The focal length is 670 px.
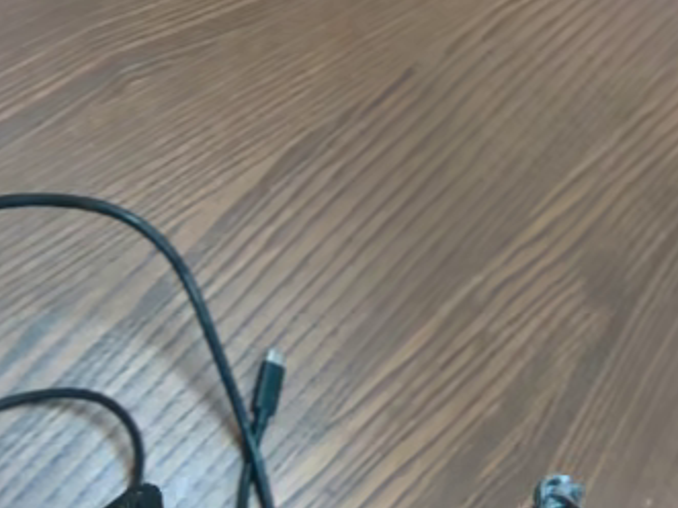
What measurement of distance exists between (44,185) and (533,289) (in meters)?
0.258

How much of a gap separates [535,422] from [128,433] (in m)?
0.193

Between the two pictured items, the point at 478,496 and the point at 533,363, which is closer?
the point at 478,496

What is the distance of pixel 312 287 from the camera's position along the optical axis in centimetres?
33.1

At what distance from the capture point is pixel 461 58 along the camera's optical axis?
0.447m

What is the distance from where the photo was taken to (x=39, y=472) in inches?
10.19

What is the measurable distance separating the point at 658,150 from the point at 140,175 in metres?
0.342

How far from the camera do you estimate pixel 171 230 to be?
32.7 cm

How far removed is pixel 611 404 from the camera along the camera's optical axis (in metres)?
0.342

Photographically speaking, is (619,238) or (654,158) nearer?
(619,238)

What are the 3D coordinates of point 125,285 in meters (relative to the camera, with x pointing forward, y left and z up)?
(0.306, 0.097, -0.015)

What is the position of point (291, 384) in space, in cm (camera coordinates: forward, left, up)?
(30.3, 2.1, -6.0)

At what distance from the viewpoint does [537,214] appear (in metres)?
0.396

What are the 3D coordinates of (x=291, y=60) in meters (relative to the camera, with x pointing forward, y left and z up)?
(0.404, 0.028, 0.115)

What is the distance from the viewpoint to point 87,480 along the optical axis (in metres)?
0.261

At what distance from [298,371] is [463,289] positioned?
0.104m

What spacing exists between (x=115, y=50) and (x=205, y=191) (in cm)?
10.2

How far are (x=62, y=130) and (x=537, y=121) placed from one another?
0.286m

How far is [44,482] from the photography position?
0.257 metres

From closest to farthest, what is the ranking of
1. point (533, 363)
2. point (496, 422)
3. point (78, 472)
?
point (78, 472), point (496, 422), point (533, 363)

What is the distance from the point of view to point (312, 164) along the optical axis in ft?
1.211

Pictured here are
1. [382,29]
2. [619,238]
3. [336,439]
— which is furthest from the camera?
[382,29]

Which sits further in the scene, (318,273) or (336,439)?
(318,273)
